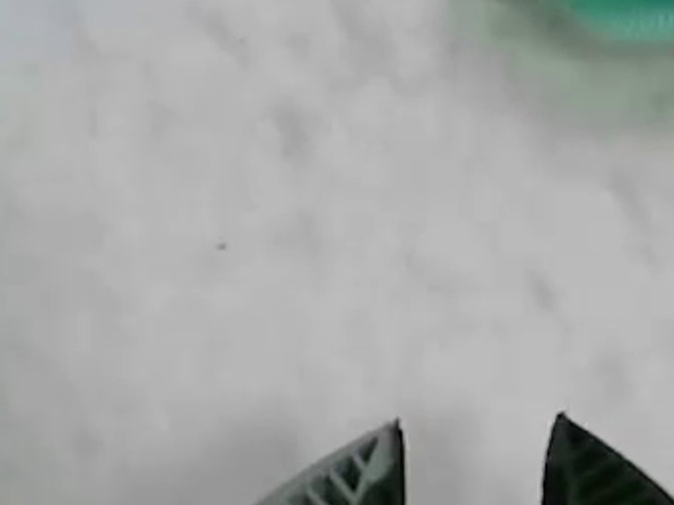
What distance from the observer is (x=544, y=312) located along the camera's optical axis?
0.574 feet

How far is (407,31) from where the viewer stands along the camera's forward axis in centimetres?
18.6

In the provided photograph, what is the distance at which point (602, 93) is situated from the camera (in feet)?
0.584

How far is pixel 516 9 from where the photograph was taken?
0.599ft

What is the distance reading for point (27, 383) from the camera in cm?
19.1

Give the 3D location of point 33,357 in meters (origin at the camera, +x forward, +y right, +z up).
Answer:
(0.192, -0.060, -0.021)

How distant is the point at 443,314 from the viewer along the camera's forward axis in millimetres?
179

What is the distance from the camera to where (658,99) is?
17.6 centimetres

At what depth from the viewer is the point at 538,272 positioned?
17.6 centimetres

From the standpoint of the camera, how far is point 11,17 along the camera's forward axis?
20.1cm
